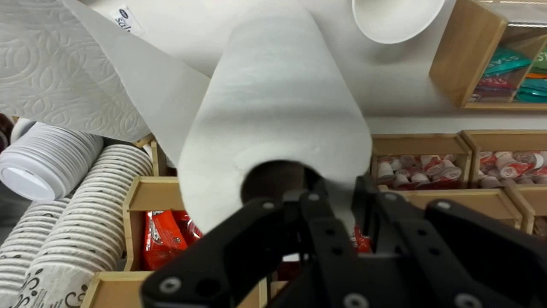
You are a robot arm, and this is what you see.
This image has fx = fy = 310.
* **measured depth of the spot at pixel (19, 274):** 37 centimeters
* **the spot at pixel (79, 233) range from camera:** 39 centimeters
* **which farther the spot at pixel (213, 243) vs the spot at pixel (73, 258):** the spot at pixel (73, 258)
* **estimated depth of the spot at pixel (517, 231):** 11 centimeters
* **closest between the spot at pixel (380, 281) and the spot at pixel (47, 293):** the spot at pixel (380, 281)
